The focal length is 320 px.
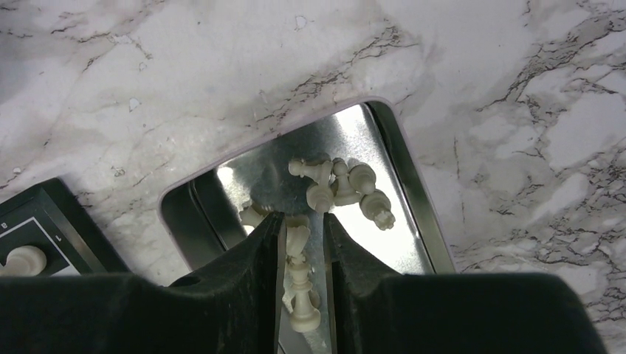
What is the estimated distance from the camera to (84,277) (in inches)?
1.35

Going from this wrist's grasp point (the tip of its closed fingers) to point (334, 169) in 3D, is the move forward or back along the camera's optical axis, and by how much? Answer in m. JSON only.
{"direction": "forward", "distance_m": 0.036}

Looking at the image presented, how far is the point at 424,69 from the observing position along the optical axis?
0.592 feet

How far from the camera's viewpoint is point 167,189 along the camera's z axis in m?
0.188

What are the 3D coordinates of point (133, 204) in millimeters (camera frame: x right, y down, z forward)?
(-108, 15, 190)

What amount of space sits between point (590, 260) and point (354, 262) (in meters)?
0.218

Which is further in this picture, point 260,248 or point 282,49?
point 282,49

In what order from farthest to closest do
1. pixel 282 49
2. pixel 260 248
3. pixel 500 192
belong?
pixel 500 192 → pixel 282 49 → pixel 260 248

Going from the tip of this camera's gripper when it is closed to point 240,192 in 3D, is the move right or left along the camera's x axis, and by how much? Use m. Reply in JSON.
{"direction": "left", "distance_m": 0.039}

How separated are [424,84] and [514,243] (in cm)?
12.1

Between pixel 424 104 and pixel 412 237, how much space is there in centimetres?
8.2

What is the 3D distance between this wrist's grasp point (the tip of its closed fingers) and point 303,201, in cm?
4.6

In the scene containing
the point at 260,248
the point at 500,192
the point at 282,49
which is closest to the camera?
the point at 260,248

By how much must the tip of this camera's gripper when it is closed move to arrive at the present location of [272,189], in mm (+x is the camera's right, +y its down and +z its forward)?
(-20, -13, 43)

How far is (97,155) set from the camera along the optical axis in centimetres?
18.3

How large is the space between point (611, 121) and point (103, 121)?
0.299 m

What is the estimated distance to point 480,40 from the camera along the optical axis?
0.585 ft

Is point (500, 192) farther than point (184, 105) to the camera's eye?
Yes

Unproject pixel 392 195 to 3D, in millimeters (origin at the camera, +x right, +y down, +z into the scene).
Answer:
(47, 10, 196)

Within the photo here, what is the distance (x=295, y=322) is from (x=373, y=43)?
168 mm

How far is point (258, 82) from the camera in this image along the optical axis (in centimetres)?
17.8

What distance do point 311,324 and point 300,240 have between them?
0.053 m

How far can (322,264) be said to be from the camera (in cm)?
20.4

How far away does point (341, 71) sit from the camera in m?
0.179

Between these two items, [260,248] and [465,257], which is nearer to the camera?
[260,248]

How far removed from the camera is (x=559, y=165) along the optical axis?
0.647 feet

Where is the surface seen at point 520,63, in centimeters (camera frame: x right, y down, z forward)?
(11.8, -6.6, 18.2)
